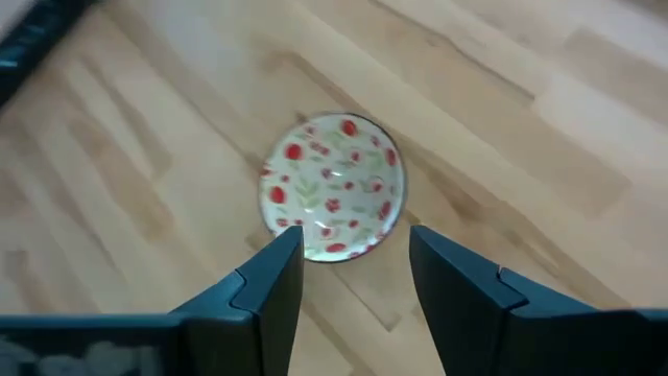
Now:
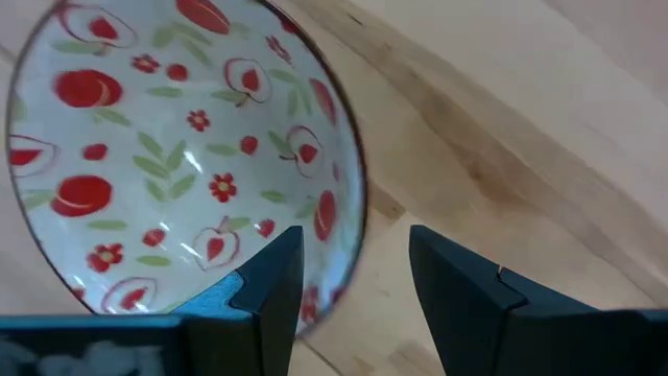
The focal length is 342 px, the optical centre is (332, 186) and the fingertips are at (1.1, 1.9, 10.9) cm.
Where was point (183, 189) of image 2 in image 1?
[312, 204]
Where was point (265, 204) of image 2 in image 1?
[353, 213]
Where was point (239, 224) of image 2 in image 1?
[339, 222]
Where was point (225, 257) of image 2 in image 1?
[331, 236]
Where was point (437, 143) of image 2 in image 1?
[435, 190]
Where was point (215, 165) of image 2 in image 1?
[330, 194]
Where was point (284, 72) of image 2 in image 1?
[370, 153]
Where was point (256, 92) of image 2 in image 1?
[356, 161]
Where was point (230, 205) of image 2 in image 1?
[334, 213]
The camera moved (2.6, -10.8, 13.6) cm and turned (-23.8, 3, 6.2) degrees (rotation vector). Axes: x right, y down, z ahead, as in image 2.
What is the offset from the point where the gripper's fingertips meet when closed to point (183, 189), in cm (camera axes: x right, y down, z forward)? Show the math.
In image 1: (312, 204)
Lens distortion: small
With the camera's turn undone = (312, 204) rotated by (23.8, -3, -6.2) degrees = (286, 60)
Disparity in y = 60 - 189 = -129 px
Pixels from centre = 60 - 186 = -126 px
Depth = (focal length * move down - pixels from centre * move ahead) / disparity = (342 * (-10.8) - (-126) * 13.6) / (-129) = (-3693.6 - (-1713.6)) / (-129) = -1980 / (-129) = 15.3 cm
Right of the camera = (x - centre x) * depth / focal length = (183 - 332) * 15.3 / 342 = -6.7 cm
Down from the camera = (y - centre y) * depth / focal length = (189 - 186) * 15.3 / 342 = 0.1 cm
From the fingertips = (right, down, depth) - fingertips = (-6.7, 0.1, 15.3) - (1.1, 1.9, 10.9) = (-7.8, -1.8, 4.4) cm
If I closed now, would that point be between the fingertips? no
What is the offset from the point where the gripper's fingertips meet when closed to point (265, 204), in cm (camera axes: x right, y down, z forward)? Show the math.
In image 1: (353, 213)
Lens distortion: small
With the camera's turn undone = (353, 213) rotated by (23.8, -3, -6.2) degrees = (330, 65)
Disparity in y = 65 - 204 = -139 px
Pixels from centre = 65 - 186 = -121 px
Depth = (focal length * move down - pixels from centre * move ahead) / disparity = (342 * (-10.8) - (-121) * 13.6) / (-139) = (-3693.6 - (-1645.6)) / (-139) = -2048 / (-139) = 14.7 cm
Right of the camera = (x - centre x) * depth / focal length = (265 - 332) * 14.7 / 342 = -2.9 cm
Down from the camera = (y - centre y) * depth / focal length = (204 - 186) * 14.7 / 342 = 0.8 cm
From the fingertips = (right, down, depth) - fingertips = (-2.9, 0.8, 14.7) - (1.1, 1.9, 10.9) = (-4.0, -1.1, 3.8) cm
If I closed now, would that point be between the fingertips? no
